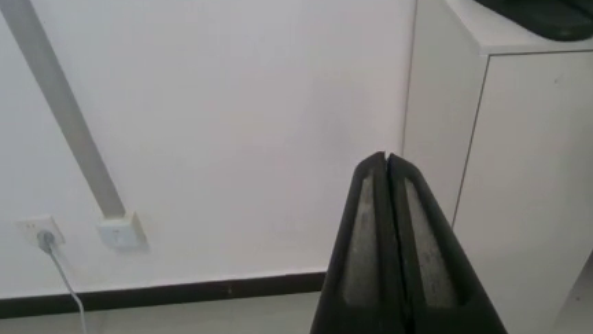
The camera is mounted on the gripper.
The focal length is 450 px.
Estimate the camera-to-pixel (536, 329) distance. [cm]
71.4
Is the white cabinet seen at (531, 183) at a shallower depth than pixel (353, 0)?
Yes
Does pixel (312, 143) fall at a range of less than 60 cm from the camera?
No
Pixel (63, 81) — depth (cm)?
66.9
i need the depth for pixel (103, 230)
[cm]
80.9
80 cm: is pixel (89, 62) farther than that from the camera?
No
